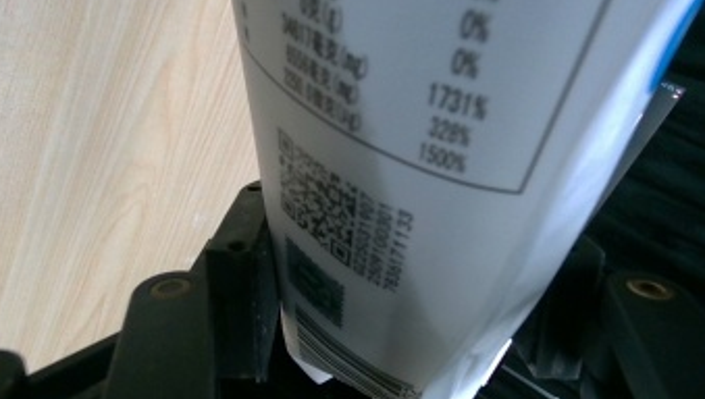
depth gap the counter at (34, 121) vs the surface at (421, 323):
10.1cm
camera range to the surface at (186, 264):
35.4cm
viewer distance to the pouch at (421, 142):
5.2cm
